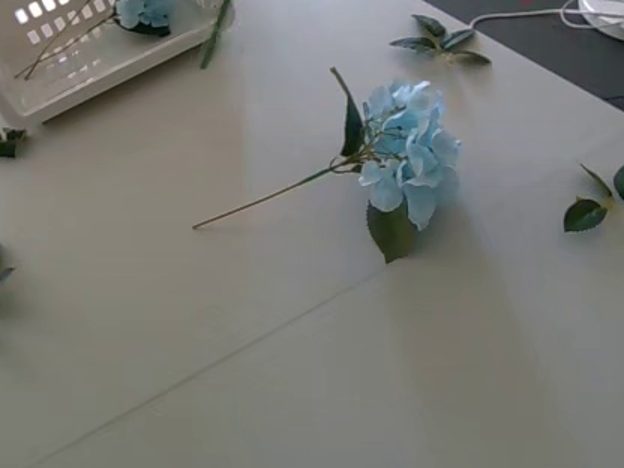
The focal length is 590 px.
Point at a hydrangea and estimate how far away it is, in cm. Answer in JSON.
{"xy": [407, 147], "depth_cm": 52.6}
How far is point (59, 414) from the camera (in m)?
0.524
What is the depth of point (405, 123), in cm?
54.5
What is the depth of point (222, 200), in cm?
65.8
